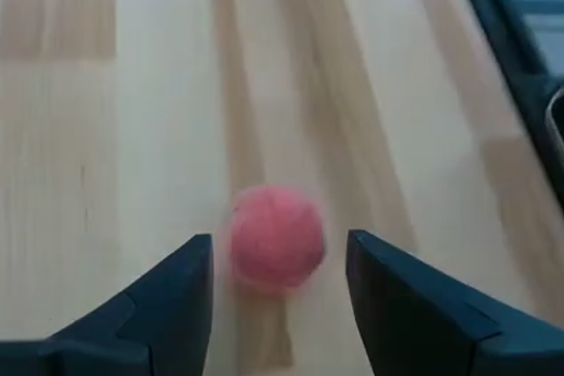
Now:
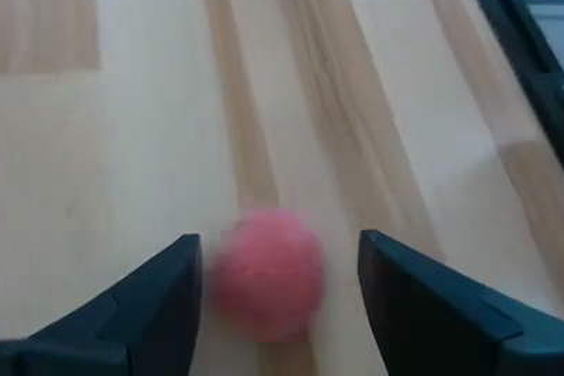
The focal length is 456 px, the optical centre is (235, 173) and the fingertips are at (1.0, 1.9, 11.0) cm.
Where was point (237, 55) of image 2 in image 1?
[238, 53]
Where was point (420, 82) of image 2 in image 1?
[407, 82]
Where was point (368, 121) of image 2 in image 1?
[355, 117]
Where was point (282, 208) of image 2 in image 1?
[275, 186]
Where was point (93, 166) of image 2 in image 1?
[104, 146]
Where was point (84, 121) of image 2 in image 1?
[98, 105]
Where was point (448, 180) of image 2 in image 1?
[428, 174]
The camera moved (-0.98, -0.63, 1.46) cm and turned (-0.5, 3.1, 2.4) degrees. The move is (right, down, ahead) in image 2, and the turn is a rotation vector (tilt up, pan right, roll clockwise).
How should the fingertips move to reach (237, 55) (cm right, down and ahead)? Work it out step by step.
Same point in image 1: (238, 53)
Lens distortion: small
Without the rotation = (238, 53) rotated by (0.5, -3.1, -2.4) degrees = (208, 49)
Shift in x = 208 − 237 = -29 px
Pixels from centre = 208 − 235 = -27 px
Depth = (focal length × move right − pixels from centre × move ahead) / shift = (456 × (-0.98) − (-27) × 1.46) / (-29) = (-446.88 − (-39.42)) / (-29) = -407.46 / (-29) = 14.1 cm
Right of the camera = (x − centre x) × depth / focal length = (237 − 235) × 14.1 / 456 = 0.1 cm
Down from the camera = (y − centre y) × depth / focal length = (55 − 173) × 14.1 / 456 = -3.6 cm
From the fingertips = (right, down, depth) − fingertips = (0.1, -3.6, 14.1) − (1.0, 1.9, 11.0) = (-0.9, -5.5, 3.1) cm
Would the fingertips close on that exact spot? no
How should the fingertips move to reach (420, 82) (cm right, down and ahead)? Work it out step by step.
Same point in image 1: (407, 82)
Lens distortion: small
Without the rotation = (407, 82) rotated by (0.5, -3.1, -2.4) degrees = (376, 73)
Shift in x = 376 − 420 = -44 px
Pixels from centre = 376 − 235 = 141 px
Depth = (focal length × move right − pixels from centre × move ahead) / shift = (456 × (-0.98) − 141 × 1.46) / (-44) = (-446.88 − 205.86) / (-44) = -652.74 / (-44) = 14.8 cm
Right of the camera = (x − centre x) × depth / focal length = (420 − 235) × 14.8 / 456 = 6.0 cm
Down from the camera = (y − centre y) × depth / focal length = (82 − 173) × 14.8 / 456 = -3.0 cm
From the fingertips = (right, down, depth) − fingertips = (6.0, -3.0, 14.8) − (1.0, 1.9, 11.0) = (5.0, -4.9, 3.8) cm
Would the fingertips close on that exact spot? no
